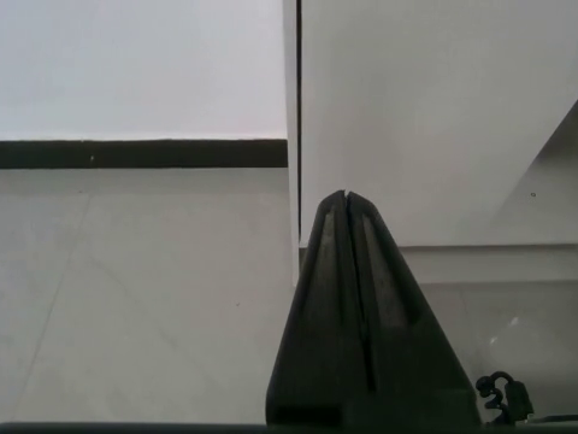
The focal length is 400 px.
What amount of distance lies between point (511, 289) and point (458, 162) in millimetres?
329

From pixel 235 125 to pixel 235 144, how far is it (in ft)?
0.106

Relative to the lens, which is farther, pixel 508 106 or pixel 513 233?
pixel 513 233

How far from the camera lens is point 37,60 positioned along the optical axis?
0.556 metres

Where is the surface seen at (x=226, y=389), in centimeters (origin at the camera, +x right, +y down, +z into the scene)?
(-8.0, 22.3, 50.6)

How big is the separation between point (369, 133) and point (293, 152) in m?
0.066

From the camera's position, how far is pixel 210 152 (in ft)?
2.200

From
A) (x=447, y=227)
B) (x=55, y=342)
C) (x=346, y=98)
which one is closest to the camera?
(x=346, y=98)

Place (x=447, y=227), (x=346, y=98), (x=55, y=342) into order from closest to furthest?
(x=346, y=98) < (x=447, y=227) < (x=55, y=342)

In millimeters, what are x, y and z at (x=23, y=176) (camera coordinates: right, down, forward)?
(-457, -69, 700)

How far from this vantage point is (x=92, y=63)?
1.827ft

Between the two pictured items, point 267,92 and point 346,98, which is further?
point 267,92

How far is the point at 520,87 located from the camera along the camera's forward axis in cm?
28.8

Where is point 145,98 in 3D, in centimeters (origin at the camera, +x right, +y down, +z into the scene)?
(-21.5, -17.7, 60.0)

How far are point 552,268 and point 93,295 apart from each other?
0.689 meters

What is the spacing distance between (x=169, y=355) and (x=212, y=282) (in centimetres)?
11.4

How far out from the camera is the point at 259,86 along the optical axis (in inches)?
22.79

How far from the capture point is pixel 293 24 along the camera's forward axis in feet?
0.820

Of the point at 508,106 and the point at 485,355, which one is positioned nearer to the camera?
the point at 508,106

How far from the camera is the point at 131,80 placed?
0.577 m

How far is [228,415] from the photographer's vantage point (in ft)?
1.598

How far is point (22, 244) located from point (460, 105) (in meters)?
0.652

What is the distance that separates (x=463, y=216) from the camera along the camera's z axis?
424 mm
